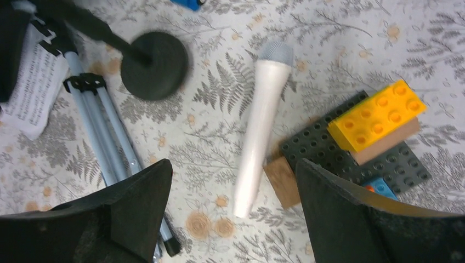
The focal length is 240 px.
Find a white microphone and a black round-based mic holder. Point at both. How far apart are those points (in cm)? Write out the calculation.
White microphone: pixel (273, 64), depth: about 28.6 cm
Black round-based mic holder: pixel (152, 81), depth: about 35.6 cm
Offset across the image: about 17.1 cm
Depth offset = 35.6 - 28.6 = 7.0 cm
Distance = sqrt(offset across the image^2 + depth offset^2) = sqrt(17.1^2 + 7.0^2) = 18.5 cm
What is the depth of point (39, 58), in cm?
47.0
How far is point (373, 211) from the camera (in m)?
0.067
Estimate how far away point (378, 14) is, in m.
0.299
